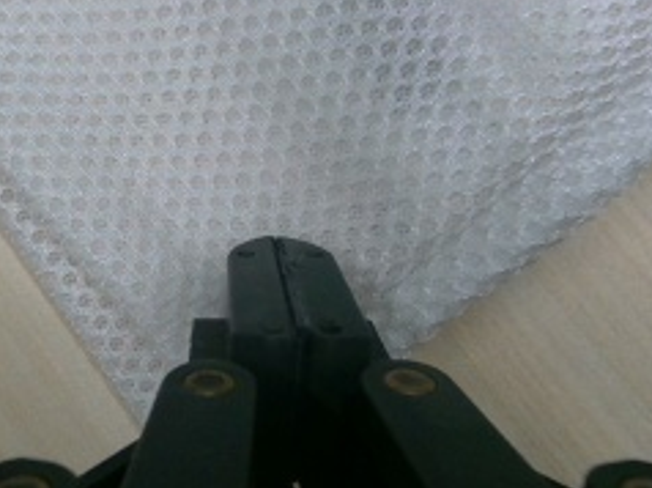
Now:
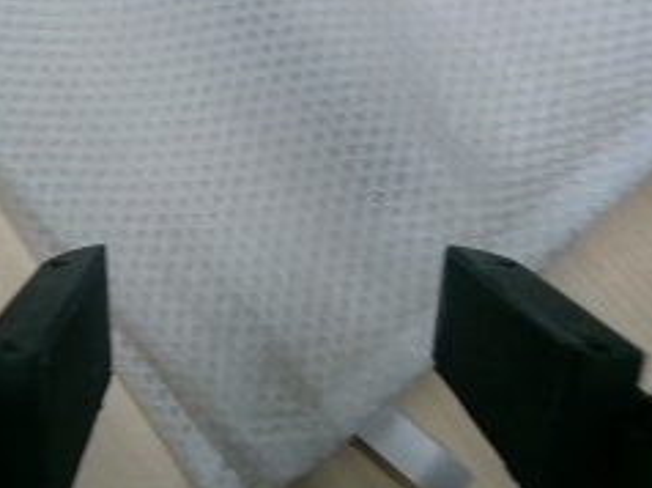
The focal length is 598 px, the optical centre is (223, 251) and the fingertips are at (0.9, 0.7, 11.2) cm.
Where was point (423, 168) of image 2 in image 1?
[464, 53]
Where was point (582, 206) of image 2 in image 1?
out of view
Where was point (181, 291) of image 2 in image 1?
[140, 213]
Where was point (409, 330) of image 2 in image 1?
[431, 268]
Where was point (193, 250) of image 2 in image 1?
[158, 162]
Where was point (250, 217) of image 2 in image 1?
[234, 120]
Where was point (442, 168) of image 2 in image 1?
[491, 53]
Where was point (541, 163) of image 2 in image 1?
[626, 46]
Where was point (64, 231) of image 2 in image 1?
out of view
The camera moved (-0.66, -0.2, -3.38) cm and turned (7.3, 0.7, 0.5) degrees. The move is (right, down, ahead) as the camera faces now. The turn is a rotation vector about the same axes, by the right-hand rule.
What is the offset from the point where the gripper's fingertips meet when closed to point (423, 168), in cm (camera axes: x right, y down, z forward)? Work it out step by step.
Same point in image 1: (464, 53)
Lens distortion: small
Corrected for the turn = (464, 53) rotated by (-7.3, -0.7, -0.5) degrees = (446, 133)
Disparity in y = 133 - 168 = -35 px
Pixels from centre = 133 - 251 = -118 px
Depth = (focal length * move down - pixels from centre * move ahead) / disparity = (598 * (-0.2) - (-118) * (-3.38)) / (-35) = (-119.6 - 398.84) / (-35) = -518.44 / (-35) = 14.8 cm
Right of the camera = (x - centre x) * depth / focal length = (423 - 223) * 14.8 / 598 = 4.9 cm
Down from the camera = (y - centre y) * depth / focal length = (168 - 251) * 14.8 / 598 = -2.1 cm
Offset = (right, down, depth) - fingertips = (4.9, -2.1, 14.8) - (0.9, 0.7, 11.2) = (4.0, -2.8, 3.6) cm
Between the fingers? no
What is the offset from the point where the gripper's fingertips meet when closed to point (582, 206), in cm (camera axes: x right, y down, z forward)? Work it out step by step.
Same point in image 1: out of view, so can't triangulate
Depth by eye: about 14.4 cm
Right of the camera = (x - centre x) * depth / focal length = (582 - 223) * 14.4 / 598 = 8.6 cm
Down from the camera = (y - centre y) * depth / focal length = (206 - 251) * 14.4 / 598 = -1.1 cm
Offset = (right, down, depth) - fingertips = (8.6, -1.1, 14.4) - (0.9, 0.7, 11.2) = (7.7, -1.8, 3.2) cm
Between the fingers? no
